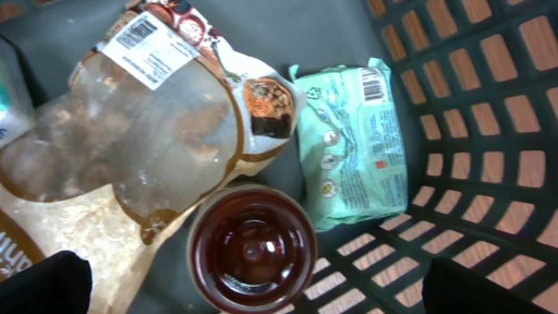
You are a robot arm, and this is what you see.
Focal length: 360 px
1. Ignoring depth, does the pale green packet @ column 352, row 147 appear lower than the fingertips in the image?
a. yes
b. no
b
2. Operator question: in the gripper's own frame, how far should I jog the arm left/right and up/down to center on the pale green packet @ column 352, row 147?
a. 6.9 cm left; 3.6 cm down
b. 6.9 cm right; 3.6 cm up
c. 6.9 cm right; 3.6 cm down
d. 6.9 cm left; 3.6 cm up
c
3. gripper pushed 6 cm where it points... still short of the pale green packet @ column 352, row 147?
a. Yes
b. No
a
